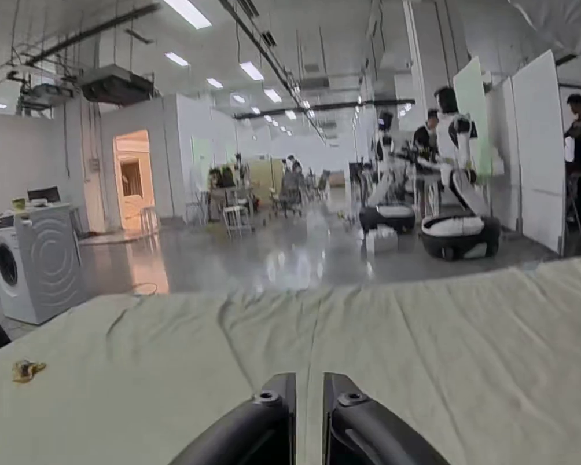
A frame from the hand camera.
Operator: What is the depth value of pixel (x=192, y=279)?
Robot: About 3.27 m.
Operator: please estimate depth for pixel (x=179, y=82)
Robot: About 7.23 m.
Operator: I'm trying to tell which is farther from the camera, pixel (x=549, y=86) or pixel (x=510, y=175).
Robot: Pixel (x=510, y=175).
